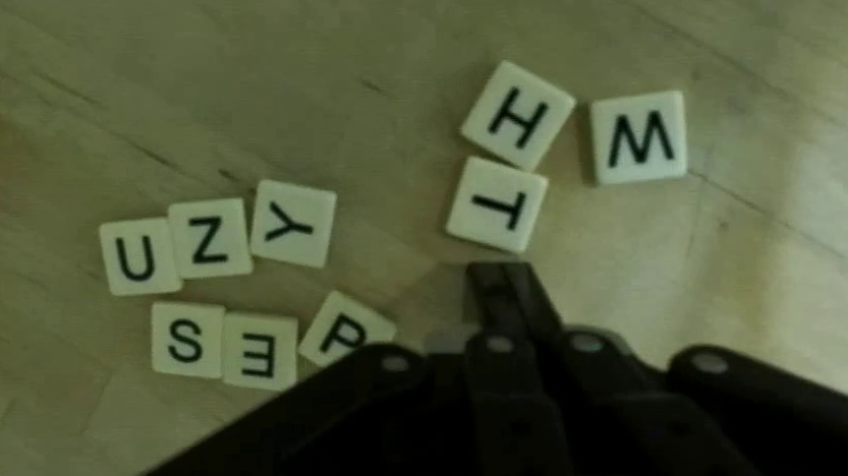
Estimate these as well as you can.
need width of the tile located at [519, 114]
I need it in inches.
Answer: That'd be about 0.7 in.
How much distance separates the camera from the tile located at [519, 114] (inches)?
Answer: Looks like 6.5 in.
